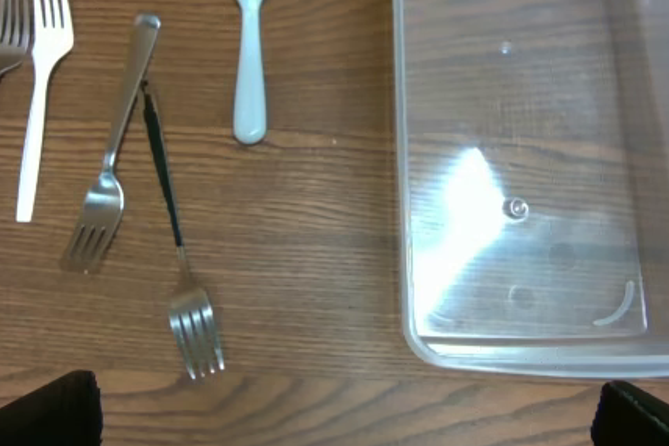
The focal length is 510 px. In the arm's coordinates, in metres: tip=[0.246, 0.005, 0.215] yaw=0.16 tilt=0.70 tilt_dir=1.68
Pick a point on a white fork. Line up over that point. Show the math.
White fork: at (52, 7)
Going straight down, the gripper lands at: (331, 361)
Error right in the picture: about -0.202 m
Error up in the picture: about 0.241 m
Picture right, in the arm's axes = (cos(yaw), sin(yaw)) = (cos(0.16), sin(0.16)) = (0.987, 0.159)
Picture up, in the arm's axes = (-sin(yaw), cos(yaw)) = (-0.159, 0.987)
Move = error right * picture right + error up * picture up = -0.202 * (0.987, 0.159) + 0.241 * (-0.159, 0.987) = (-0.238, 0.206) m
Goal = tip + move = (0.246, 0.005) + (-0.238, 0.206) = (0.008, 0.211) m
Length of the move = sqrt((-0.238)^2 + 0.206^2) = 0.315 m
Lined up to begin with (within 0.02 m)? 0.315 >= 0.02, so no
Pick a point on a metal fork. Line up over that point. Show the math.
Metal fork: at (13, 28)
Going straight down, the gripper lands at: (331, 361)
Error right in the picture: about -0.226 m
Error up in the picture: about 0.223 m
Picture right, in the arm's axes = (cos(yaw), sin(yaw)) = (cos(0.16), sin(0.16)) = (0.987, 0.159)
Picture up, in the arm's axes = (-sin(yaw), cos(yaw)) = (-0.159, 0.987)
Move = error right * picture right + error up * picture up = -0.226 * (0.987, 0.159) + 0.223 * (-0.159, 0.987) = (-0.259, 0.184) m
Goal = tip + move = (0.246, 0.005) + (-0.259, 0.184) = (-0.013, 0.189) m
Length of the move = sqrt((-0.259)^2 + 0.184^2) = 0.318 m
Lined up to begin with (within 0.02 m)? 0.318 >= 0.02, so no
